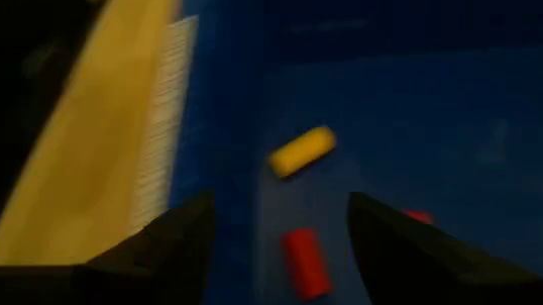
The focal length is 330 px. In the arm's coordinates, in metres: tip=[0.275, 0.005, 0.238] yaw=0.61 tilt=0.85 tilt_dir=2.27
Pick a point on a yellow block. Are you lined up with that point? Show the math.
Yellow block: pixel (313, 143)
Where the gripper would land, going straight down: (285, 278)
Error right in the picture: about 0.035 m
Error up in the picture: about 0.128 m
Picture right, in the arm's axes = (cos(yaw), sin(yaw)) = (cos(0.61), sin(0.61)) = (0.820, 0.573)
Picture up, in the arm's axes = (-sin(yaw), cos(yaw)) = (-0.573, 0.820)
Move = error right * picture right + error up * picture up = 0.035 * (0.820, 0.573) + 0.128 * (-0.573, 0.820) = (-0.045, 0.125) m
New position = tip + move = (0.275, 0.005) + (-0.045, 0.125) = (0.230, 0.130) m
Distance to move = sqrt((-0.045)^2 + 0.125^2) = 0.133 m
Lined up (within 0.02 m)? 0.133 >= 0.02, so no
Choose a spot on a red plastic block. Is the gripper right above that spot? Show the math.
Red plastic block: pixel (306, 267)
Where the gripper would land, going straight down: (285, 278)
Error right in the picture: about 0.020 m
Error up in the picture: about 0.007 m
Picture right, in the arm's axes = (cos(yaw), sin(yaw)) = (cos(0.61), sin(0.61)) = (0.820, 0.573)
Picture up, in the arm's axes = (-sin(yaw), cos(yaw)) = (-0.573, 0.820)
Move = error right * picture right + error up * picture up = 0.020 * (0.820, 0.573) + 0.007 * (-0.573, 0.820) = (0.012, 0.017) m
New position = tip + move = (0.275, 0.005) + (0.012, 0.017) = (0.287, 0.022) m
Distance to move = sqrt(0.012^2 + 0.017^2) = 0.021 m
Lined up (within 0.02 m)? 0.021 >= 0.02, so no
